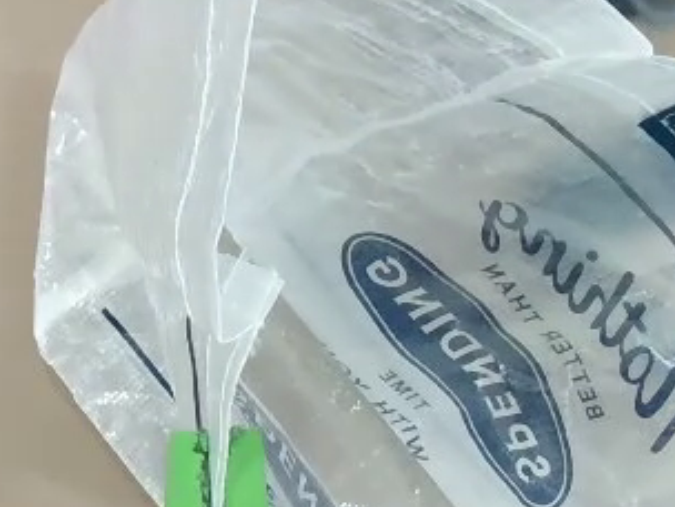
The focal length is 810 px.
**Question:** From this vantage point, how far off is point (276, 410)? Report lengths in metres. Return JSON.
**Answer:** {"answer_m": 0.384}

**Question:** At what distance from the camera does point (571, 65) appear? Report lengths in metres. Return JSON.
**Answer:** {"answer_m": 0.184}

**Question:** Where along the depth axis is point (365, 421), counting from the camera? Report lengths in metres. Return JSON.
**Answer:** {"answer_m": 0.395}

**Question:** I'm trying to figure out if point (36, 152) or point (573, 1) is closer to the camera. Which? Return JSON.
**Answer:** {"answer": "point (573, 1)"}

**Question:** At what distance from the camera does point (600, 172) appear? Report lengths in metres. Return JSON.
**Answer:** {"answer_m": 0.214}

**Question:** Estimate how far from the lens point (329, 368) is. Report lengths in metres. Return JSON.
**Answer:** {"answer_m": 0.390}

